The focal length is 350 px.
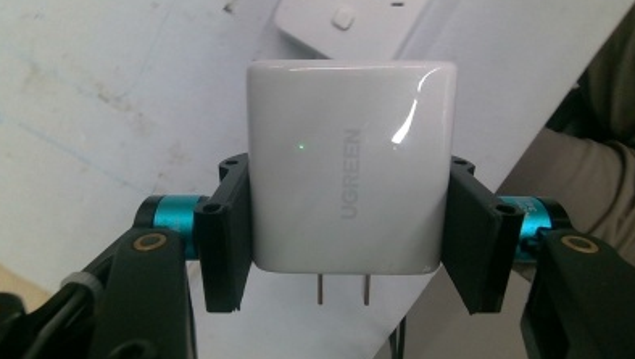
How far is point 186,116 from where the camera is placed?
28.1cm

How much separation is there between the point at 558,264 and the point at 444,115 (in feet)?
0.128

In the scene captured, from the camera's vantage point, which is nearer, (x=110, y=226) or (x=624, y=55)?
(x=110, y=226)

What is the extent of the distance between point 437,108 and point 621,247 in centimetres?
44.9

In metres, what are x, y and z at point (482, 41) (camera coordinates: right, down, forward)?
(0.124, -0.104, 0.262)

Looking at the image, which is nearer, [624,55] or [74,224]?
[74,224]

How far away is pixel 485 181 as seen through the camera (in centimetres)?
28.2

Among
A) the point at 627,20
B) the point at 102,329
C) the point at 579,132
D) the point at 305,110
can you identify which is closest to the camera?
the point at 102,329

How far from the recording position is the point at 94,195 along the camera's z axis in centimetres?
29.7

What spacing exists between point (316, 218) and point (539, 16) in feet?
0.881

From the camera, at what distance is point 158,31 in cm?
26.9

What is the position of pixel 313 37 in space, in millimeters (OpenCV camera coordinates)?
(-3, -97, 237)

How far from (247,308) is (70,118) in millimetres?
222

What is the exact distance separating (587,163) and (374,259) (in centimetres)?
45.7

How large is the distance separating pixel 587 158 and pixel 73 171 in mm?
554

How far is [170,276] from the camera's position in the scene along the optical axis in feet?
0.202

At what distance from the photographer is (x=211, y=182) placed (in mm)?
291

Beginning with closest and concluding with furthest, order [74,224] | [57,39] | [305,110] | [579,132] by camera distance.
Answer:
[305,110]
[57,39]
[74,224]
[579,132]

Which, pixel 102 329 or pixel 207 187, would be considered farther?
pixel 207 187

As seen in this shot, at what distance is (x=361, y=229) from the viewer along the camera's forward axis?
0.295 ft

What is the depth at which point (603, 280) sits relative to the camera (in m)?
0.062

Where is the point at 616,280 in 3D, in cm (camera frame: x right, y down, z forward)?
(5.3, 1.8, 6.2)

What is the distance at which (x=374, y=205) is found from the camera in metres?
0.089
